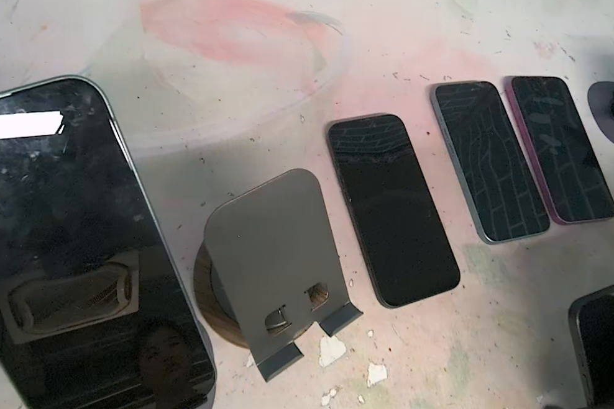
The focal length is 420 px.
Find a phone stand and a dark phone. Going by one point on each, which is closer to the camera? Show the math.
Phone stand: pixel (273, 288), depth ≈ 23.3 cm
Dark phone: pixel (385, 190), depth ≈ 34.1 cm
Depths: 23.3 < 34.1
Closer: phone stand
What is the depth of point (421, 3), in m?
0.449
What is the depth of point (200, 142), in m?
0.326
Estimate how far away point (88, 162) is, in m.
0.161
